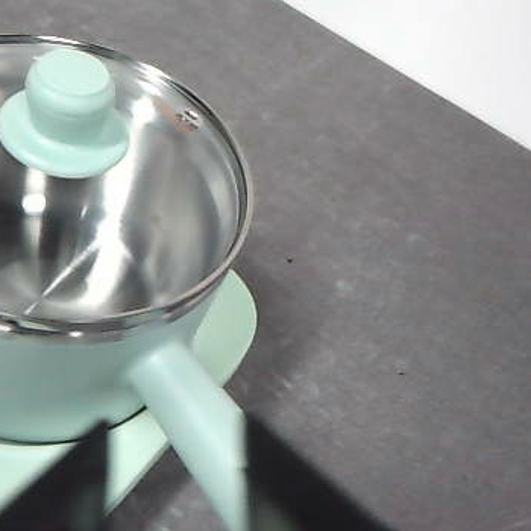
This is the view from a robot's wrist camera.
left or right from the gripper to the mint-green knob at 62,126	Left
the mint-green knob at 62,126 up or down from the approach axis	Up
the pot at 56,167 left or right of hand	Left
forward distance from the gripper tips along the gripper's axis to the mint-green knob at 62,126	14 centimeters
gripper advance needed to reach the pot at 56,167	14 centimeters
